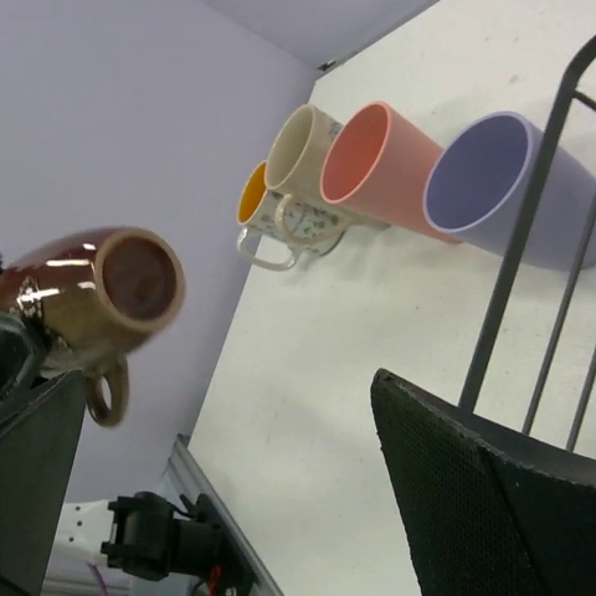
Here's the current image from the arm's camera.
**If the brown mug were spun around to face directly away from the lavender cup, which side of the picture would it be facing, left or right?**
left

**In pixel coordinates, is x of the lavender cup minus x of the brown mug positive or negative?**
positive

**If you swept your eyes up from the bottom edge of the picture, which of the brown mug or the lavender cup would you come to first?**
the brown mug

